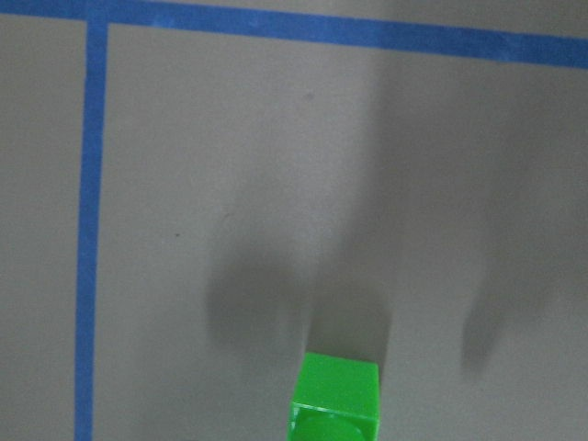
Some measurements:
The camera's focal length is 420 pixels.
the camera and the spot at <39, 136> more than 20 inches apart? no
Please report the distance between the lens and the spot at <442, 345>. ~18 centimetres
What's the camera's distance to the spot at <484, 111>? ~16 centimetres
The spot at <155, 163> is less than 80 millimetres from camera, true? no
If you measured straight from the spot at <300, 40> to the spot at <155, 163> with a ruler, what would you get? ~8 centimetres
